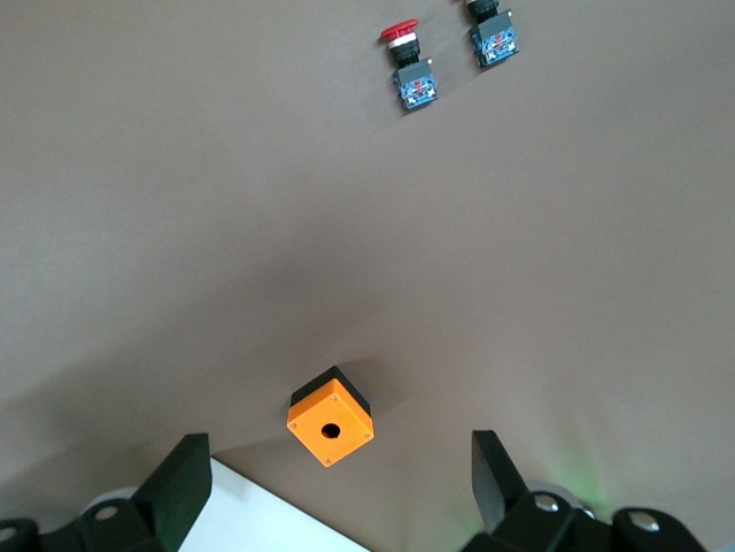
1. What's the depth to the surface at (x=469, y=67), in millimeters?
458 millimeters
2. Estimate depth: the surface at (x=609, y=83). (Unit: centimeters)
47.2 centimeters
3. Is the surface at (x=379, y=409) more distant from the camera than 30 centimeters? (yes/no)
yes
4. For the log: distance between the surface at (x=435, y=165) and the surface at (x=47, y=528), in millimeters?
701 millimeters
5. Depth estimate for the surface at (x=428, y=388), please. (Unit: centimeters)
57.7 centimeters
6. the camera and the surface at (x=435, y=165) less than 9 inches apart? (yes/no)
no
